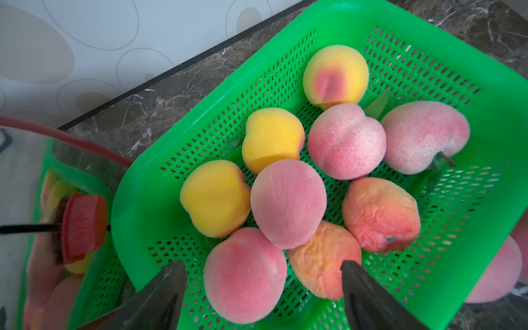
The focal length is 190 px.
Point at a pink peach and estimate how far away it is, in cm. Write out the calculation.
Pixel: (245, 274)
Opposite edges: (214, 248), (275, 305)
Span in the image = √((275 − 214)² + (305 − 248)²) = 83 px
Real span ≈ 7.3 cm
Distance from the camera = focal length × real span / span in the image = 190 × 7.3 / 83 = 16.7 cm
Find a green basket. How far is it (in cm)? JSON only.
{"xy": [137, 217], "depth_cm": 18.0}
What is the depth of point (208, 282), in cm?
16.7
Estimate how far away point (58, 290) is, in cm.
13.0
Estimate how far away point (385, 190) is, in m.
0.18
